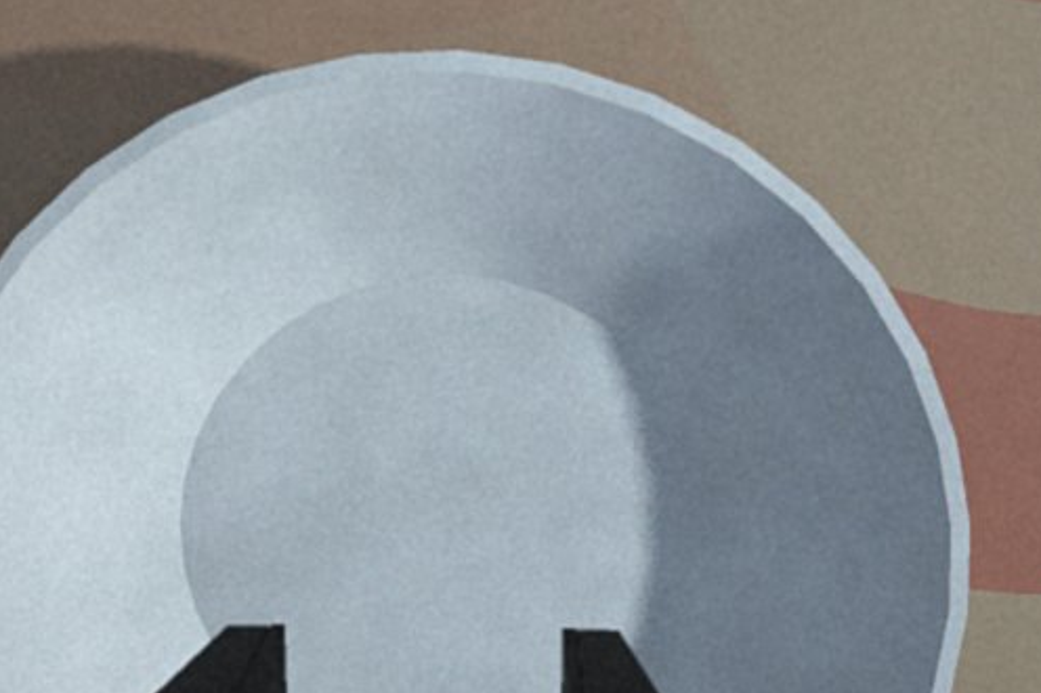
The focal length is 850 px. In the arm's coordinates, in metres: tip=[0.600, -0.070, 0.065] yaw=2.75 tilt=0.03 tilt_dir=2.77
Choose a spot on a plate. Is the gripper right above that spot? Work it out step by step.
Plate: pixel (435, 423)
Where the gripper would land: (446, 486)
Error right in the picture ≈ -0.002 m
Error up in the picture ≈ 0.012 m
Picture right, in the arm's axes = (cos(yaw), sin(yaw)) = (cos(2.75), sin(2.75)) = (-0.924, 0.382)
Picture up, in the arm's axes = (-sin(yaw), cos(yaw)) = (-0.382, -0.924)
Move = error right · picture right + error up · picture up = -0.002 · (-0.924, 0.382) + 0.012 · (-0.382, -0.924) = (-0.003, -0.012) m
Goal = tip + move = (0.600, -0.070) + (-0.003, -0.012) = (0.597, -0.082) m
Distance to move = √((-0.003)² + (-0.012)²) = 0.012 m
Lined up (within 0.02 m)? 0.012 < 0.02, so yes
